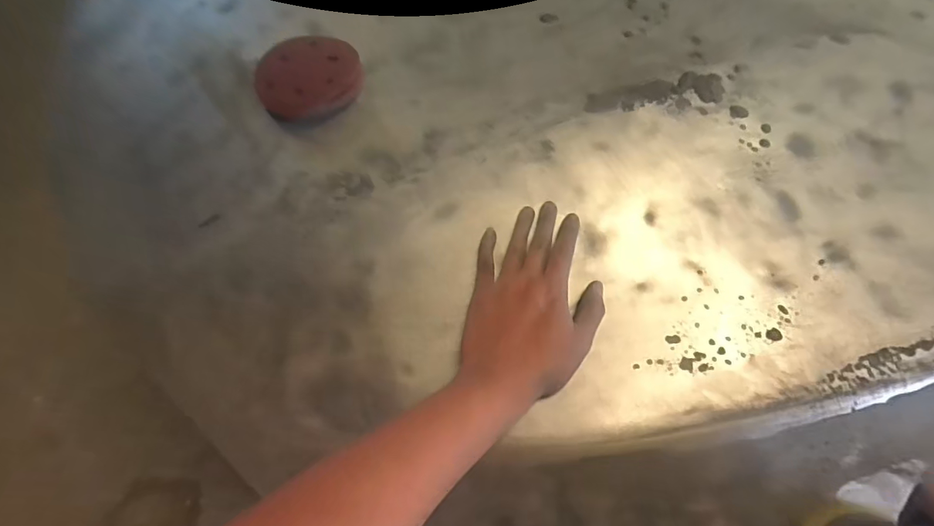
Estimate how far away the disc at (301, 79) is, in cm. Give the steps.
Endpoints: (253, 79), (363, 79)
Real size ≈ 12.7 cm
Size in pixels = 363 - 253 = 110 px
Focal length ≈ 450 px
Depth = focal length × real size / size in pixels = 450 × 12.7 / 110 = 52.0 cm
